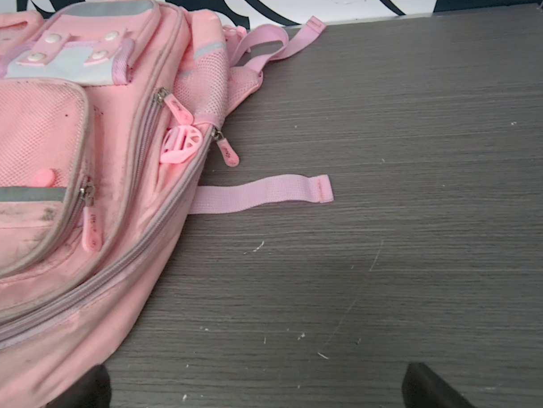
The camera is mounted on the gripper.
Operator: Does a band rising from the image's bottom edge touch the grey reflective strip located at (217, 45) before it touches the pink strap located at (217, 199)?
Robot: No
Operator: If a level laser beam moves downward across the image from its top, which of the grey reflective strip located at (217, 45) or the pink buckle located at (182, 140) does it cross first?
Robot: The grey reflective strip
